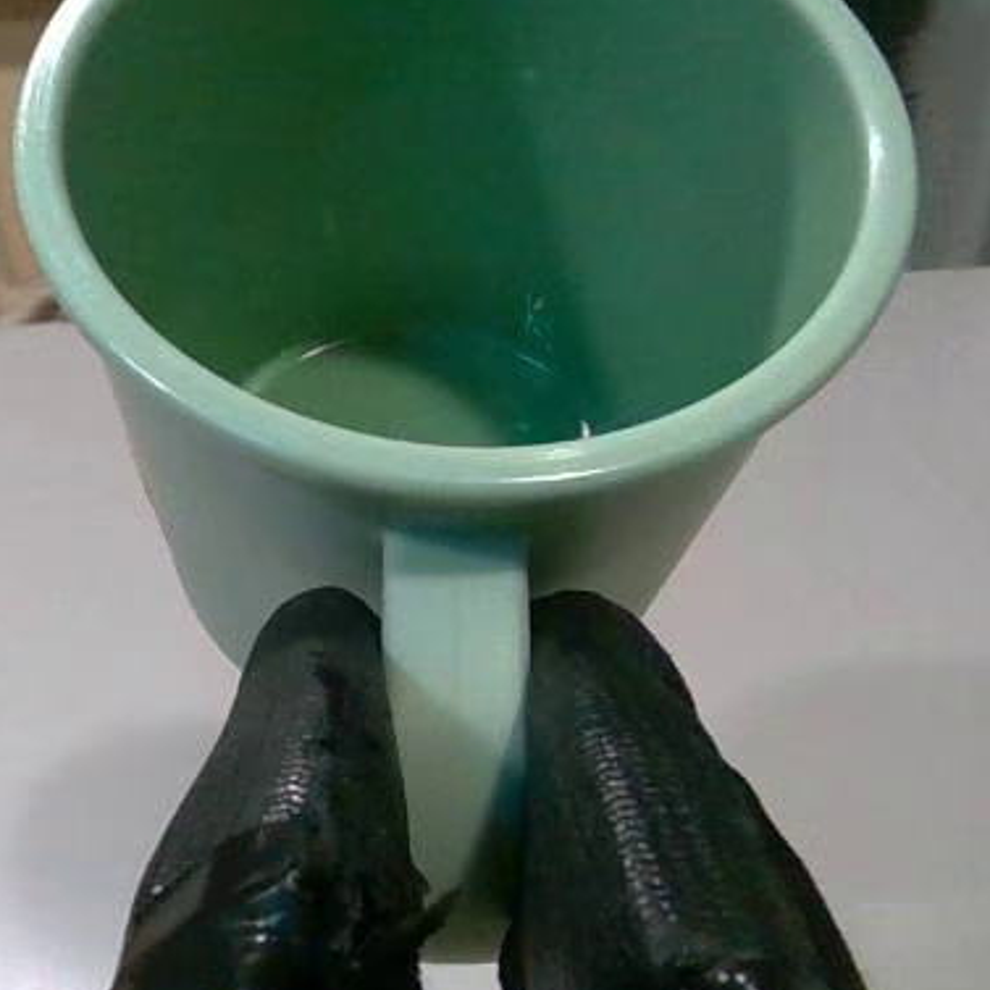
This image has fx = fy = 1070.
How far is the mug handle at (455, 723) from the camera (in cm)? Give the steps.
Physical size ≈ 3.3 cm
Endpoints: (455, 531), (455, 959)
Size in pixels = 959 − 531 = 428 px
Depth = focal length × physical size ÷ size in pixels = 1070 × 3.3 ÷ 428 = 8.2 cm
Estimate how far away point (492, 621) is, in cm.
8.1
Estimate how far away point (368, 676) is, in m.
0.078
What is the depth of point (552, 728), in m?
0.074
